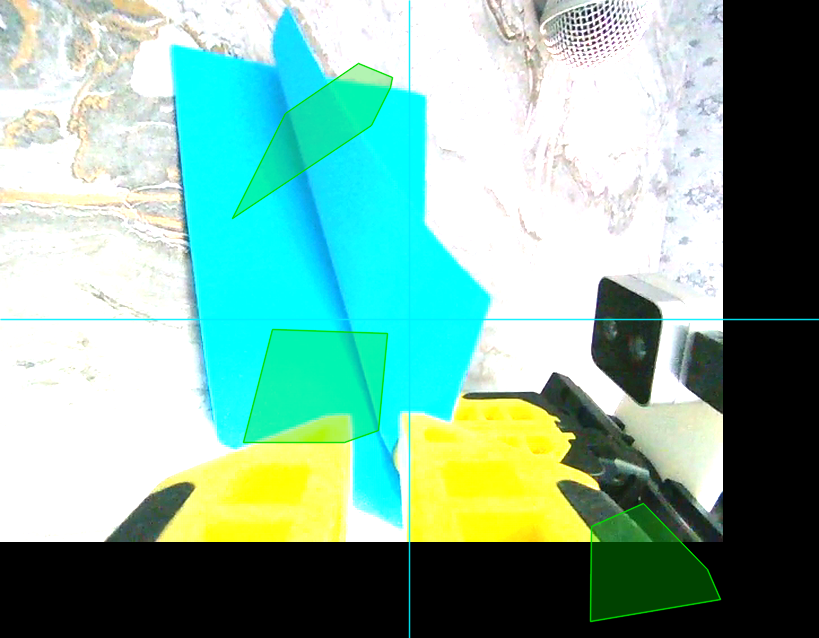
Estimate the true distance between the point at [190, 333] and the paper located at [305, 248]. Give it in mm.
40
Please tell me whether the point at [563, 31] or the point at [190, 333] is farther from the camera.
point at [563, 31]
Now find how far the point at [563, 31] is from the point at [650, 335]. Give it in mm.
156
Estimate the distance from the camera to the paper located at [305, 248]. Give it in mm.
132
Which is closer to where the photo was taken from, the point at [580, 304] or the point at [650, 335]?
point at [650, 335]
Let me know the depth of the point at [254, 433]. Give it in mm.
130
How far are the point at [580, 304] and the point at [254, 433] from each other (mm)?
285
